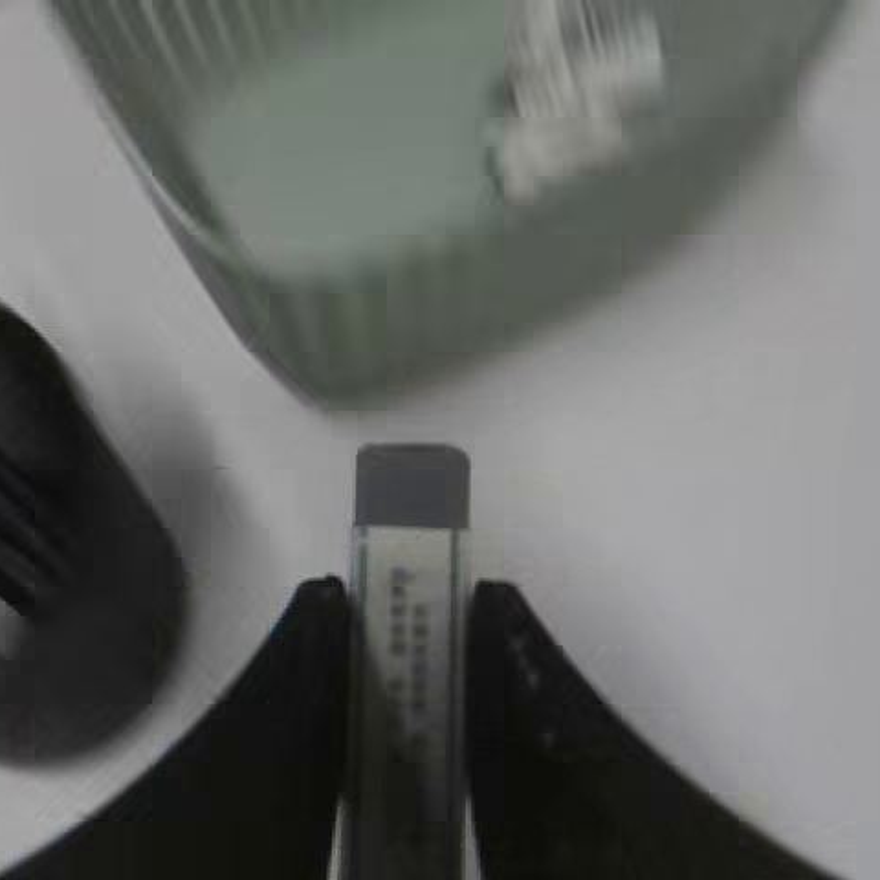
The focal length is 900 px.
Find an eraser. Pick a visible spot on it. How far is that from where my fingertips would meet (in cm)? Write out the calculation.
Where the fingertips would meet: pixel (407, 673), depth ≈ 12.0 cm
Eraser: pixel (409, 552), depth ≈ 10.6 cm
Forward = object depth - fingertip depth = 10.6 - 12.0 = -1.4 cm
Right of the fingertips ≈ 0.0 cm
Down from the fingertips ≈ -1.8 cm
Distance = √(forward² + right² + down²) = √((-1.4)² + 0.0² + (-1.8)²) = 2.3 cm
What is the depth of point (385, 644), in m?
0.104
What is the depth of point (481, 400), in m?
0.283
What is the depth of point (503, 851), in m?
0.090
